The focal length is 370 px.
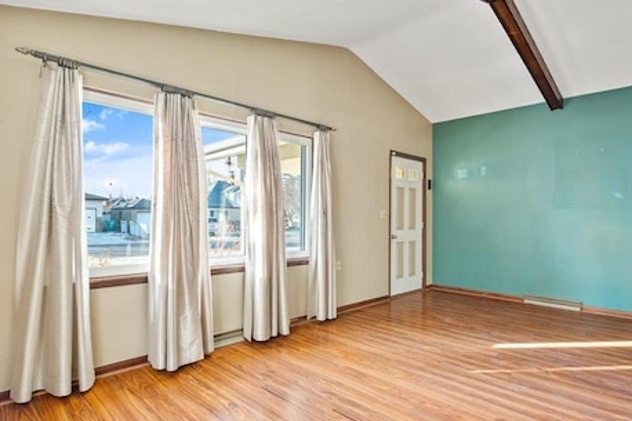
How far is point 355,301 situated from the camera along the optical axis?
4583 millimetres

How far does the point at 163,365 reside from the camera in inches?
104

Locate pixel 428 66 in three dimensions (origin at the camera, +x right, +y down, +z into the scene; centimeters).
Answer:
(137, -176, 468)

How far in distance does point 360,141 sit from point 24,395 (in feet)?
13.0

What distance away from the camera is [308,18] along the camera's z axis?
10.3 feet

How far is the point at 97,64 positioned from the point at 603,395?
404 cm

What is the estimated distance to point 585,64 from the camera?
424cm

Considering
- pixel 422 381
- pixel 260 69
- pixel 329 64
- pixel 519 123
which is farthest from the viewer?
pixel 519 123

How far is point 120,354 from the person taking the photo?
104 inches

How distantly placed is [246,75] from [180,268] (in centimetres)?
188

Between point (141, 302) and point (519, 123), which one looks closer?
point (141, 302)

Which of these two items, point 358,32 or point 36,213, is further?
point 358,32

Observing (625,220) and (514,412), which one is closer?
(514,412)

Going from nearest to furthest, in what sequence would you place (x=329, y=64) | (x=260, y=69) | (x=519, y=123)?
(x=260, y=69), (x=329, y=64), (x=519, y=123)

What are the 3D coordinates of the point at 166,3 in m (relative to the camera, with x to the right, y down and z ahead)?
(-1.01, -1.38, 2.49)

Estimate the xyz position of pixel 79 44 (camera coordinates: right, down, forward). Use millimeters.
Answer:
(-1613, -1122, 2494)

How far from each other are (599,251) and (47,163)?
18.3 feet

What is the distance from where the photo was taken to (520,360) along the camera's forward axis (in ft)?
9.86

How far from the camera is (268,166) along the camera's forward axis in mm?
3484

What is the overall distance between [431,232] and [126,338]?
4.59 metres

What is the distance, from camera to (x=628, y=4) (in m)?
3.38

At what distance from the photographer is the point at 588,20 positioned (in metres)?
3.61

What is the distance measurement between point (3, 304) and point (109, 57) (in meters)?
1.78
